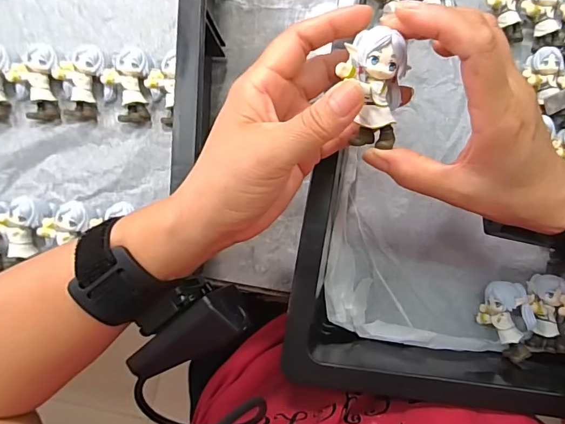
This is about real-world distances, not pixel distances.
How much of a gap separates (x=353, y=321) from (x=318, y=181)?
0.129 m

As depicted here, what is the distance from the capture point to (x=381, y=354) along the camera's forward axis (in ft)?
1.067

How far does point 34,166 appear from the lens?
40.3cm

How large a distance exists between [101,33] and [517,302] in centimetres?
42.8

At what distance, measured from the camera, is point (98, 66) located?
374 millimetres

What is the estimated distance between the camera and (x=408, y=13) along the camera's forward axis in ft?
0.573

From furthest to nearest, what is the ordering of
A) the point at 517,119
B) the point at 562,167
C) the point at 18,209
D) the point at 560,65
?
the point at 18,209, the point at 560,65, the point at 562,167, the point at 517,119

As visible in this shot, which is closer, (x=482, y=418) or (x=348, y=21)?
(x=348, y=21)

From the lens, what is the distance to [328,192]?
0.914ft

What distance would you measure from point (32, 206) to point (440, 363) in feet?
1.156

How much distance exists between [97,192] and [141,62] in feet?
0.384

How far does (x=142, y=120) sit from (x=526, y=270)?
358 mm

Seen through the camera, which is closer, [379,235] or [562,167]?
[562,167]

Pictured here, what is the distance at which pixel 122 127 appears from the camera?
392mm

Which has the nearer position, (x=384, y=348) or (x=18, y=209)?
(x=384, y=348)

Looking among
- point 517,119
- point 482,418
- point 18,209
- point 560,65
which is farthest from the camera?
point 18,209

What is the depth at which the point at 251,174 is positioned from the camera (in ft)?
0.648

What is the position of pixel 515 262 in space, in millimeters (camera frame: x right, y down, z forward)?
(207, 45, 329)

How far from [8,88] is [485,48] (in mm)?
396

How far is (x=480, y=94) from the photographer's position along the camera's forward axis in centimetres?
17.6

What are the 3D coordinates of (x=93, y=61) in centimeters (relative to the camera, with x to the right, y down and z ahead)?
(-15.1, -12.5, 37.3)

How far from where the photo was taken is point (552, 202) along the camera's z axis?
0.204m

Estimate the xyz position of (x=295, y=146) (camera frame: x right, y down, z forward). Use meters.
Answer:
(0.008, -0.031, 0.195)
